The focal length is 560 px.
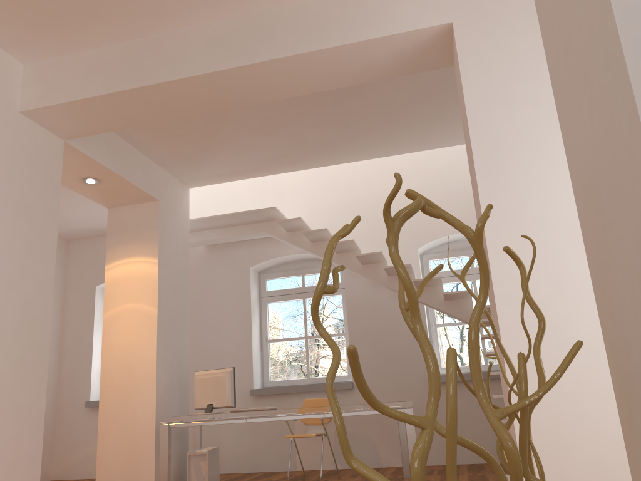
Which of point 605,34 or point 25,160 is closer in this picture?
point 605,34

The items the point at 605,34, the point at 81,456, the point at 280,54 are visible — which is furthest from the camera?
the point at 81,456

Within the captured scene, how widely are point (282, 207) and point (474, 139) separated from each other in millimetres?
4773

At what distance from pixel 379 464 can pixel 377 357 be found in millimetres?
1238

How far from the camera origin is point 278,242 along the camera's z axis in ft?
25.0

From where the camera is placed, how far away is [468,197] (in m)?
7.15

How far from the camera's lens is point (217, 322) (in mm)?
7548

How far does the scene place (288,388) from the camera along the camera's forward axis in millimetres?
7002

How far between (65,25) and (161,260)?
105 inches

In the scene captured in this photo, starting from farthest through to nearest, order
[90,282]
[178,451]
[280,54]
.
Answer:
[90,282] > [178,451] > [280,54]

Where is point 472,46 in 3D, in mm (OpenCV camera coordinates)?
(919, -1176, 3359)

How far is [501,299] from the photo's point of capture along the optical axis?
294cm

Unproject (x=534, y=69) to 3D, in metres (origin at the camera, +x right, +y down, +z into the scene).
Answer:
(1.24, -0.99, 3.23)

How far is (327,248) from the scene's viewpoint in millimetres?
752

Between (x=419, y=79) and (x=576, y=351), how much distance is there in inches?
170

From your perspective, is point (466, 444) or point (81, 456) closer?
point (466, 444)

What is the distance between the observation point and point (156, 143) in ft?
18.4

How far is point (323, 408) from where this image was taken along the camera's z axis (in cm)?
487

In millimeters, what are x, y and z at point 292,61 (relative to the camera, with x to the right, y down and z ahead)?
(-191, -1201, 3716)

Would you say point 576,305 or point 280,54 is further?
point 280,54

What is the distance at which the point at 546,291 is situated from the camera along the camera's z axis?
2.90 meters

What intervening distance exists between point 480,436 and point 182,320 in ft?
12.0

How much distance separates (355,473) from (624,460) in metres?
4.02
